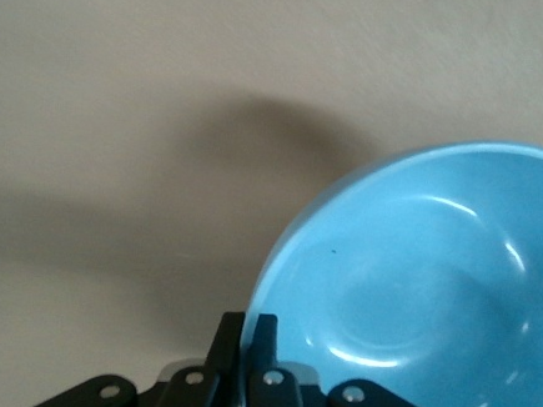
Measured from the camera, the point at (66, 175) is 20.3 cm away.
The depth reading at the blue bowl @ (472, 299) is 19.3 cm.
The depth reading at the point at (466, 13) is 21.0 cm.
